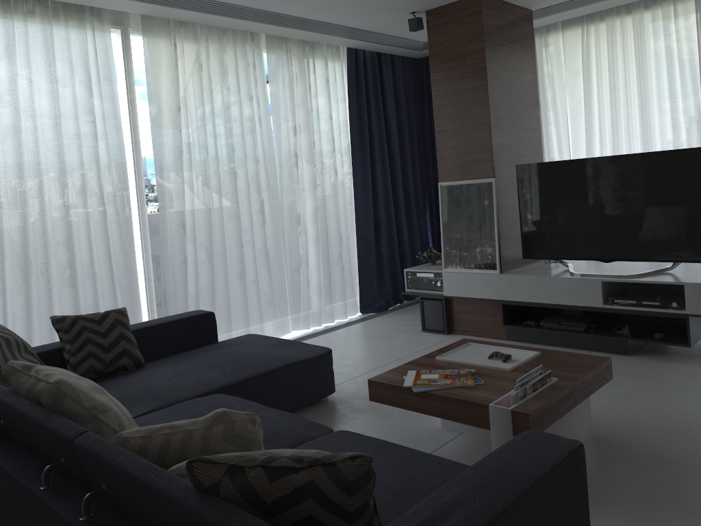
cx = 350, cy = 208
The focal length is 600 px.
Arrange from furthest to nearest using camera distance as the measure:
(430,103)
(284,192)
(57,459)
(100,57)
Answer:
(430,103) > (284,192) > (100,57) > (57,459)

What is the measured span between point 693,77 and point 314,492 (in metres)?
4.85

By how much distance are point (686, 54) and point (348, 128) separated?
292cm

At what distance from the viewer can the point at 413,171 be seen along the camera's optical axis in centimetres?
648

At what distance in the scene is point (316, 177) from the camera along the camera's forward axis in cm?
539

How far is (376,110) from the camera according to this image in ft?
19.8

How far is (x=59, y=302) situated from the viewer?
3.90m

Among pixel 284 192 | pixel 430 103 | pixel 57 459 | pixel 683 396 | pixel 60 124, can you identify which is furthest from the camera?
pixel 430 103

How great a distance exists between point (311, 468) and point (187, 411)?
1.56m

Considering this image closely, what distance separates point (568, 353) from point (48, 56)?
11.6ft

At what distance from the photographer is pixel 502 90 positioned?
4.57m

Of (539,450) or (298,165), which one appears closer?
(539,450)

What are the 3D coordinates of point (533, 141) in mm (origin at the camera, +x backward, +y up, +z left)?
(-4889, 546, -1480)

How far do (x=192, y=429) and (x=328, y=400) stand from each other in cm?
200

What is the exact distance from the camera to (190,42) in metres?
4.58

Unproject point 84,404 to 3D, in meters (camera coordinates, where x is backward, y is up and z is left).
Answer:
(-1.94, -0.63, 0.86)

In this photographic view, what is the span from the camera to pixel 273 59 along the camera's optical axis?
16.9 feet

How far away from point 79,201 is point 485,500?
344cm

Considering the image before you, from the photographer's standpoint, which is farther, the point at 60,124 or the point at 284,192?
the point at 284,192

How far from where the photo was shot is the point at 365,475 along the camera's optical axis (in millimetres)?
1182

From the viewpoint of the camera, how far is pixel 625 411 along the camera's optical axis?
9.87 feet

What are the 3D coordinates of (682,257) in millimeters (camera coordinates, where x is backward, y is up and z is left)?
(-3742, -302, -2057)

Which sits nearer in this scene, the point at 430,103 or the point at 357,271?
the point at 357,271
